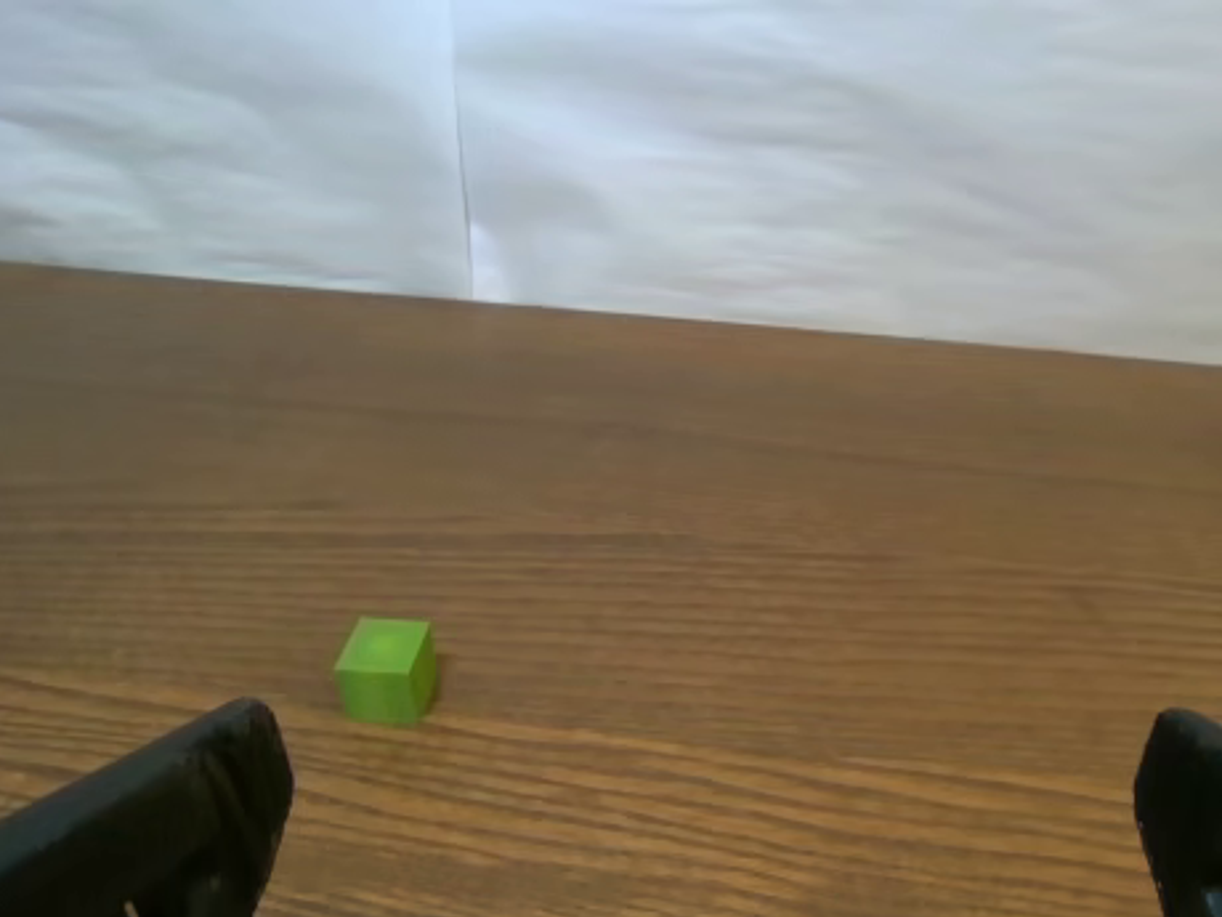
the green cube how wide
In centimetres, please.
About 3.3 cm
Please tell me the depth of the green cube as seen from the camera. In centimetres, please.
About 30.5 cm
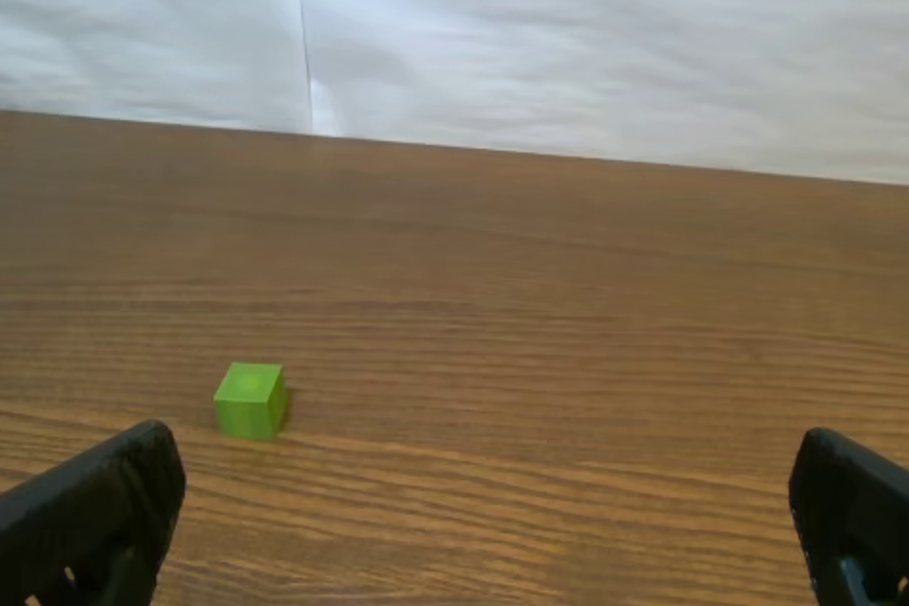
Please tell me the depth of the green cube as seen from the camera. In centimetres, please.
About 30.5 cm
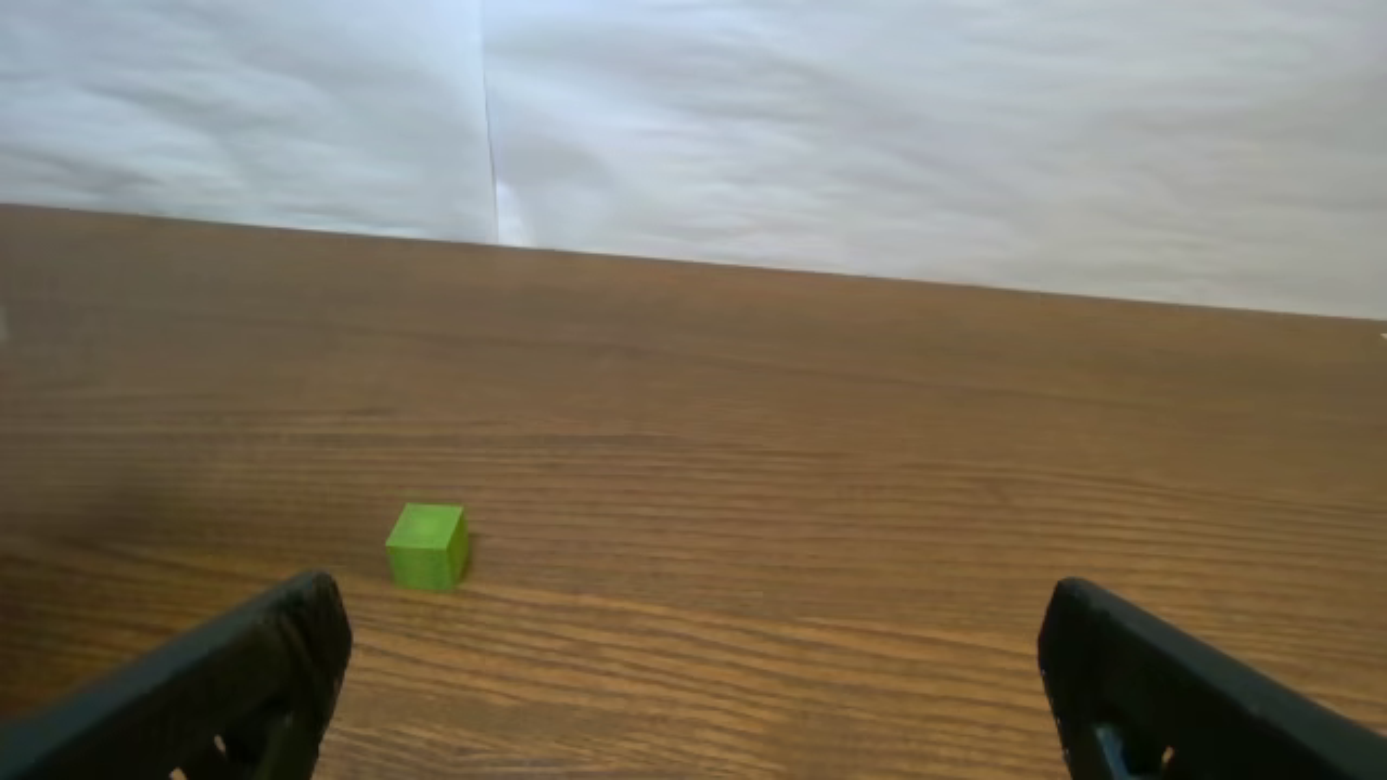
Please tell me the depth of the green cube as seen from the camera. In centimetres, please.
About 30.6 cm
